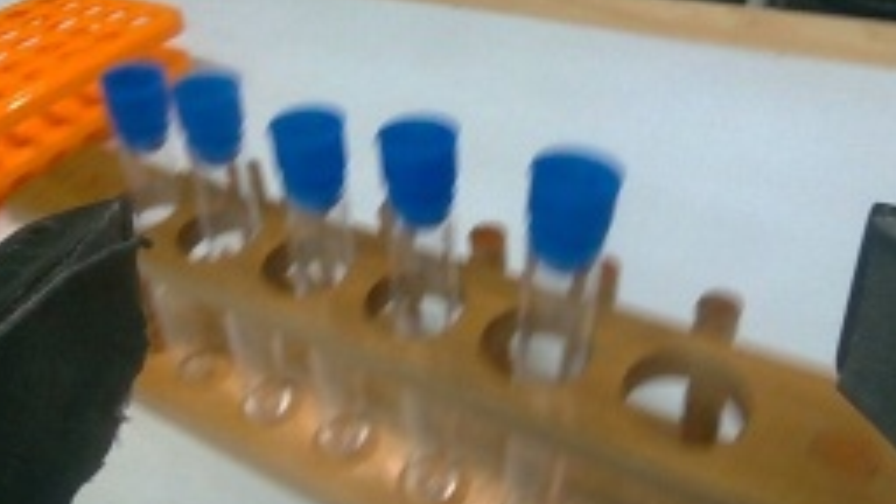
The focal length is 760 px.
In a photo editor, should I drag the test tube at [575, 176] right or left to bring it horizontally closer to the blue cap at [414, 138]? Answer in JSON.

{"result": "left"}

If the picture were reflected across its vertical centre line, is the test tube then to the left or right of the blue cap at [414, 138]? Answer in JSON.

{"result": "left"}

